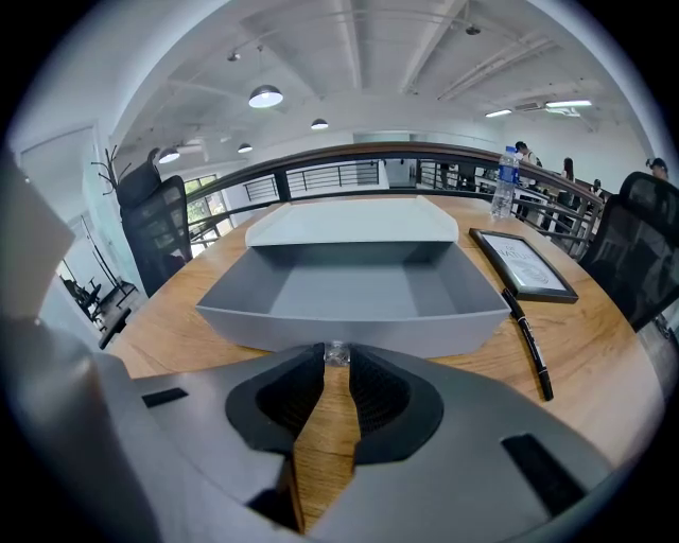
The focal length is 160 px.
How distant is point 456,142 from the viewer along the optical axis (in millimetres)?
3925

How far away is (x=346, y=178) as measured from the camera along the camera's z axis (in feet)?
17.413

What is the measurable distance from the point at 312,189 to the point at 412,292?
6.336 metres

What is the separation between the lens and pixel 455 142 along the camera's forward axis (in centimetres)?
393.5

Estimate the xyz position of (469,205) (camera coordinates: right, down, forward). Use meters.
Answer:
(0.495, -0.232, 0.486)

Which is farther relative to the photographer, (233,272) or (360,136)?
(360,136)

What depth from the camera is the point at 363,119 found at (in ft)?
13.144

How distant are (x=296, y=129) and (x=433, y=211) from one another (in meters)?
6.381

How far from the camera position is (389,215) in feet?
0.677

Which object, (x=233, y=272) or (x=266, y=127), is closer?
(x=233, y=272)

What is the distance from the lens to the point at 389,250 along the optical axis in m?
0.211

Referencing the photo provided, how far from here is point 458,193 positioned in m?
0.686

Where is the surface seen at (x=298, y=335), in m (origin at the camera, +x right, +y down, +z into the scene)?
(-0.032, 0.054, 0.115)

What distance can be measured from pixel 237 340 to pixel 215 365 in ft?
0.123

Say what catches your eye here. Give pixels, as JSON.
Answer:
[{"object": "small clear knob", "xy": [336, 353]}]

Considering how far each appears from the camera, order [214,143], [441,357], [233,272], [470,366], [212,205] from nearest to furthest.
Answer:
1. [470,366]
2. [441,357]
3. [233,272]
4. [214,143]
5. [212,205]

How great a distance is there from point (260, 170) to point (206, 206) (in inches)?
239.20

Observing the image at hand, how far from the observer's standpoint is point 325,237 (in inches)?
6.68
